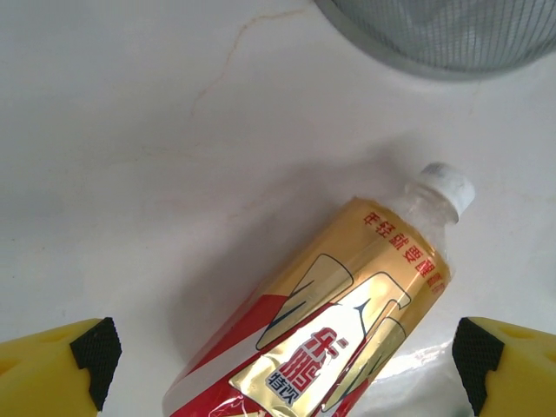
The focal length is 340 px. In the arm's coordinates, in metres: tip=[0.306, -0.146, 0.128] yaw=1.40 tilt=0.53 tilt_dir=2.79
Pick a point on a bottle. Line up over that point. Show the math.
Bottle: at (311, 338)
Where the gripper would land: (269, 294)
Gap right in the picture ≈ 0.017 m
Gap up in the picture ≈ -0.017 m
Picture right, in the arm's axes = (cos(yaw), sin(yaw)) = (cos(1.40), sin(1.40)) = (0.170, 0.985)
Picture up, in the arm's axes = (-sin(yaw), cos(yaw)) = (-0.985, 0.170)
Move = gap right · picture right + gap up · picture up = 0.017 · (0.170, 0.985) + (-0.017) · (-0.985, 0.170) = (0.020, 0.014) m
Target = tip + move = (0.306, -0.146) + (0.020, 0.014) = (0.326, -0.132) m
Distance to move = √(0.020² + 0.014²) = 0.024 m
Lined up before the move (within 0.02 m)? 0.024 ≥ 0.02, so no
